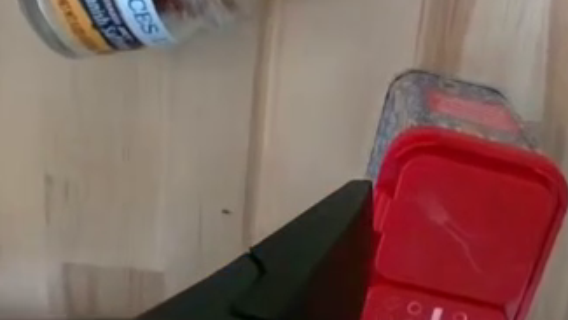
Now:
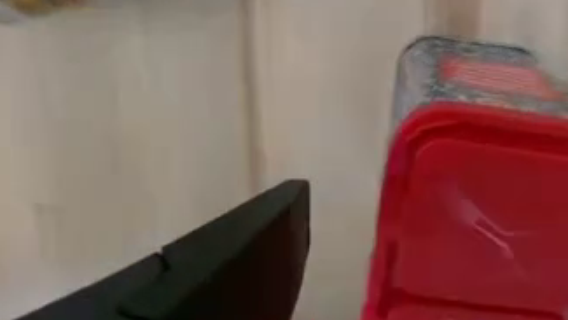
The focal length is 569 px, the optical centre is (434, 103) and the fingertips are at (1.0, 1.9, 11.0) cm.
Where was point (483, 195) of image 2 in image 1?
[452, 203]
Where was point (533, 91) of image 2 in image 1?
[502, 126]
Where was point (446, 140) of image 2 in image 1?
[428, 157]
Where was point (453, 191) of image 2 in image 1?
[429, 198]
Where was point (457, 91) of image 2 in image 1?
[440, 120]
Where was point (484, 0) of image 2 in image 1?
[467, 45]
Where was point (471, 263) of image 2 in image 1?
[436, 256]
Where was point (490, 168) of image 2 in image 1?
[460, 182]
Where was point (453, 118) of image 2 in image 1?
[435, 140]
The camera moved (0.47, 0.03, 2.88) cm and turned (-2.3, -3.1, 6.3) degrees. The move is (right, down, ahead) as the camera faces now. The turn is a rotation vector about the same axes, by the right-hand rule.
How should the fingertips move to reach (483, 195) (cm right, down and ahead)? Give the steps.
Match in image 1: (452, 203)
Lens distortion: small
With the camera's turn undone = (452, 203) rotated by (2.3, 3.1, -6.3) degrees = (492, 176)
Disparity in y = 176 - 195 = -19 px
Pixels from centre = 176 - 103 = 73 px
Depth = (focal length * move down - pixels from centre * move ahead) / disparity = (569 * 0.03 - 73 * 2.88) / (-19) = (17.07 - 210.24) / (-19) = -193.17 / (-19) = 10.2 cm
Right of the camera = (x - centre x) * depth / focal length = (483 - 434) * 10.2 / 569 = 0.9 cm
Down from the camera = (y - centre y) * depth / focal length = (195 - 103) * 10.2 / 569 = 1.6 cm
Offset = (right, down, depth) - fingertips = (0.9, 1.6, 10.2) - (1.0, 1.9, 11.0) = (-0.1, -0.3, -0.8) cm
Would the fingertips close on that exact spot? yes
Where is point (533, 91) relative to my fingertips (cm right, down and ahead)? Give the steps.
Match in image 1: (502, 126)
Lens distortion: small
With the camera's turn undone = (502, 126) rotated by (2.3, 3.1, -6.3) degrees = (534, 94)
Disparity in y = 94 - 91 = 3 px, too small to triangulate
Estimated depth ≈ 12.5 cm
Right of the camera = (x - centre x) * depth / focal length = (533 - 434) * 12.5 / 569 = 2.2 cm
Down from the camera = (y - centre y) * depth / focal length = (91 - 103) * 12.5 / 569 = -0.3 cm
Offset = (right, down, depth) - fingertips = (2.2, -0.3, 12.5) - (1.0, 1.9, 11.0) = (1.2, -2.2, 1.5) cm
Would the fingertips close on that exact spot? no
